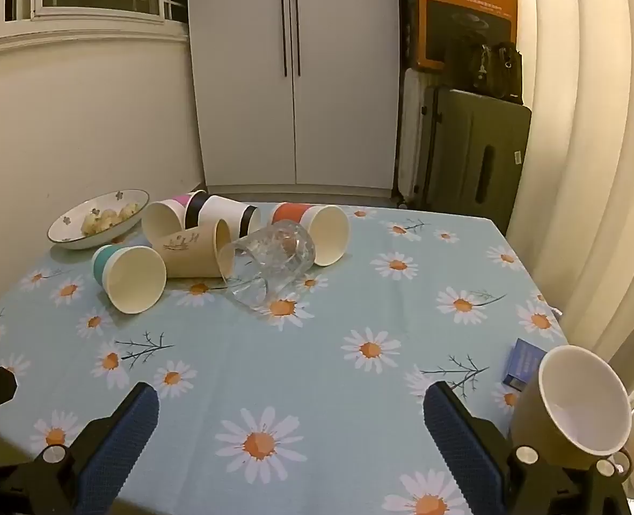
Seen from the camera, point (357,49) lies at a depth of 131 cm.
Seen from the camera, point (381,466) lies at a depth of 20 cm.
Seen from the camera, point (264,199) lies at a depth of 169 cm.
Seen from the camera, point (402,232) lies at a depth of 49 cm.
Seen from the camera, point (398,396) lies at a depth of 25 cm.
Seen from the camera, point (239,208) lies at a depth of 42 cm.
